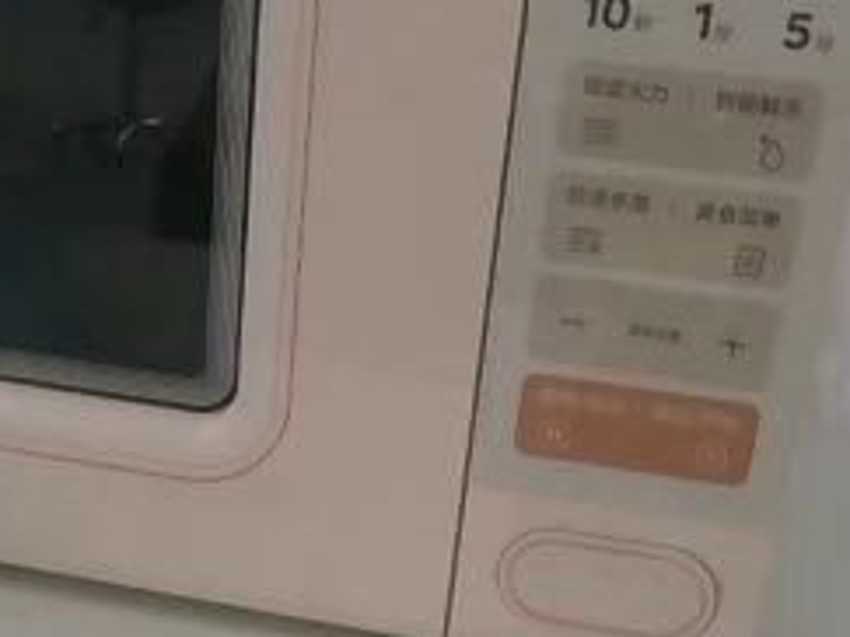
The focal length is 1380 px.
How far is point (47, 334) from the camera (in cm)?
37.6
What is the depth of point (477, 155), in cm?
32.7
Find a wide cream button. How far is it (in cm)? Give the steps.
Pixel: (610, 579)
Opposite edges: (501, 573), (720, 600)
Apparent size = sqrt((720 - 501)**2 + (600 - 573)**2) = 221 px
Real size ~ 5.7 cm
Distance = focal length * real size / apparent size = 1380 * 5.7 / 221 = 35.6 cm
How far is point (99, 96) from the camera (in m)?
0.347
